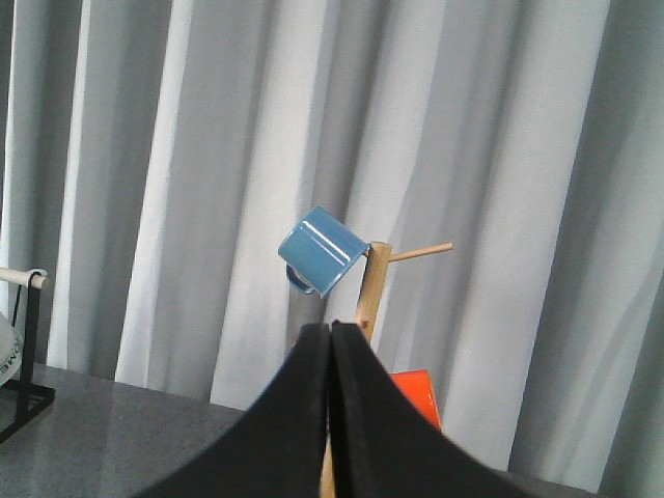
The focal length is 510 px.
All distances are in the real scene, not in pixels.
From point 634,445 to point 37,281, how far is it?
29.59 inches

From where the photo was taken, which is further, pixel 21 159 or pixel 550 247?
pixel 21 159

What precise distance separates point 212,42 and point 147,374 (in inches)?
17.48

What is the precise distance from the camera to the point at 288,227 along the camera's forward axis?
643 millimetres

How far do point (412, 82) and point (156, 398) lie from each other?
524 millimetres

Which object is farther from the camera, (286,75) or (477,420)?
(477,420)

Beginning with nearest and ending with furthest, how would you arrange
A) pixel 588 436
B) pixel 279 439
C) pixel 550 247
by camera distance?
pixel 279 439, pixel 550 247, pixel 588 436

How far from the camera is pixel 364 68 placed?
643 mm

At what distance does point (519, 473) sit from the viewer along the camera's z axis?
687 millimetres

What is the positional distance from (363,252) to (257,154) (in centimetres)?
22.8

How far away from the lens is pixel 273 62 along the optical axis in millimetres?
622

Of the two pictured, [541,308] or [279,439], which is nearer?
[279,439]

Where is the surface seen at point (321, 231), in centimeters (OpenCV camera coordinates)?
(-0.7, -0.5, 49.6)

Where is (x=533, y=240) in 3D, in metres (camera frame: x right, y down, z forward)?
(0.244, 0.004, 0.611)

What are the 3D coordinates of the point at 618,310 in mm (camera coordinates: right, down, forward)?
(345, 88, 614)

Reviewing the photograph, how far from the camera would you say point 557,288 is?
0.65 metres

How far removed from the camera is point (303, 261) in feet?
1.62

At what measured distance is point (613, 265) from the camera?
0.61m

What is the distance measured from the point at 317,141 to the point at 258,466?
1.931ft

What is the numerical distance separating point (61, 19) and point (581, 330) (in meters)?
0.75

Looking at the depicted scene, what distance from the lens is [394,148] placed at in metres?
0.62

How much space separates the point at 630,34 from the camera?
1.931 feet

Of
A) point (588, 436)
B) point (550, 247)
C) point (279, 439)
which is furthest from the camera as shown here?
point (588, 436)
